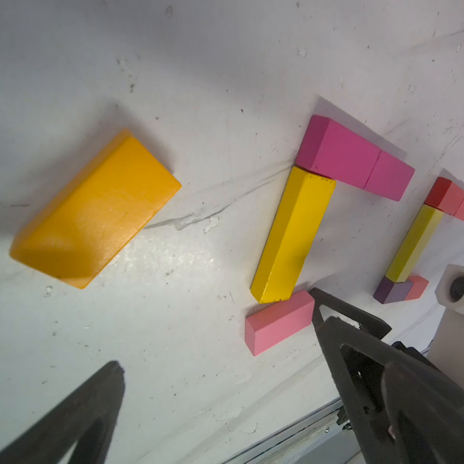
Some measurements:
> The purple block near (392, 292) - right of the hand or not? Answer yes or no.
yes
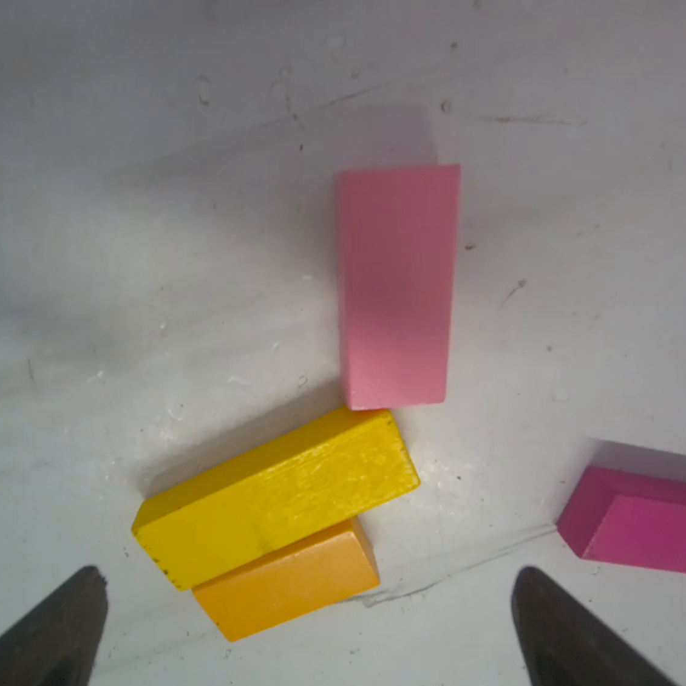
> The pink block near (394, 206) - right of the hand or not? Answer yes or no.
yes
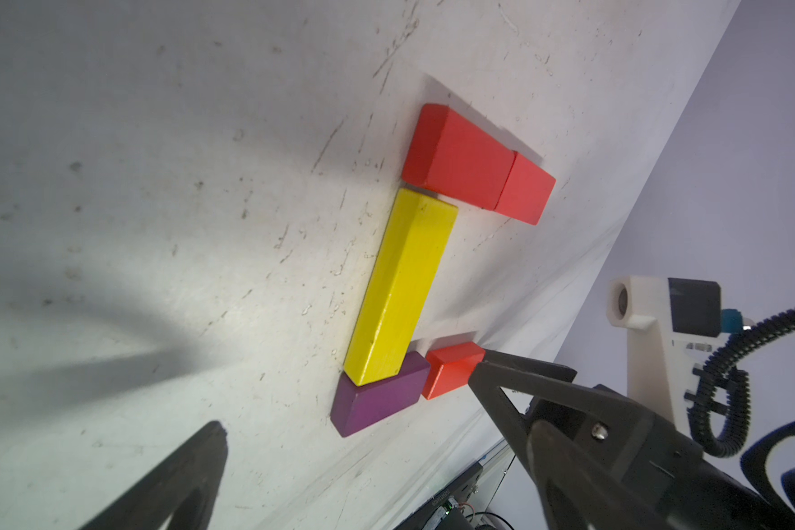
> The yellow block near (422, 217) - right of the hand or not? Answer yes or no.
yes
